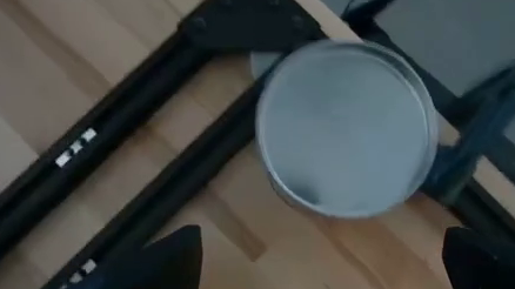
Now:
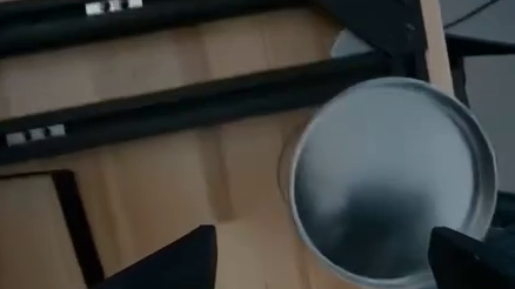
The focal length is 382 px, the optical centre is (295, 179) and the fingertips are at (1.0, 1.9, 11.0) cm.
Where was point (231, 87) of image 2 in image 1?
[196, 149]
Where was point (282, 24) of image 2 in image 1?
[205, 79]
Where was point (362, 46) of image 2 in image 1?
[272, 55]
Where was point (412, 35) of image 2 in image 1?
[300, 23]
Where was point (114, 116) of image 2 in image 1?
[125, 228]
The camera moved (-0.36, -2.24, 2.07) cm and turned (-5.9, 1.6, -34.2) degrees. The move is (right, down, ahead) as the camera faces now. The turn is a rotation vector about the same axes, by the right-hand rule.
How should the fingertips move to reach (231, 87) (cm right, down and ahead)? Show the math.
Same point in image 1: (196, 149)
Lens distortion: small
Corrected for the turn = (196, 149) rotated by (5.9, -1.6, 34.2) degrees = (230, 56)
Shift in y = 56 - 87 = -31 px
Pixels from centre = 56 - 179 = -123 px
Depth = (focal length × move down - pixels from centre × move ahead) / shift = (382 × (-2.24) - (-123) × 2.07) / (-31) = (-855.68 - (-254.61)) / (-31) = -601.07 / (-31) = 19.4 cm
Right of the camera = (x - centre x) × depth / focal length = (231 - 295) × 19.4 / 382 = -3.3 cm
Down from the camera = (y - centre y) × depth / focal length = (87 - 179) × 19.4 / 382 = -4.7 cm
From the fingertips = (right, down, depth) - fingertips = (-3.3, -4.7, 19.4) - (1.0, 1.9, 11.0) = (-4.3, -6.6, 8.4) cm
If I closed now, would that point be between the fingertips? no
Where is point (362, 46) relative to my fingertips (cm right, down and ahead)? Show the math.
Same point in image 1: (272, 55)
Lens distortion: small
Corrected for the turn = (272, 55) rotated by (5.9, -1.6, 34.2) degrees = (349, 18)
Shift in y = 18 - 46 = -28 px
Pixels from centre = 18 - 179 = -161 px
Depth = (focal length × move down - pixels from centre × move ahead) / shift = (382 × (-2.24) - (-161) × 2.07) / (-28) = (-855.68 - (-333.27)) / (-28) = -522.41 / (-28) = 18.7 cm
Right of the camera = (x - centre x) × depth / focal length = (362 - 295) × 18.7 / 382 = 3.3 cm
Down from the camera = (y - centre y) × depth / focal length = (46 - 179) × 18.7 / 382 = -6.5 cm
From the fingertips = (right, down, depth) - fingertips = (3.3, -6.5, 18.7) - (1.0, 1.9, 11.0) = (2.3, -8.4, 7.7) cm
If I closed now, would that point be between the fingertips? no
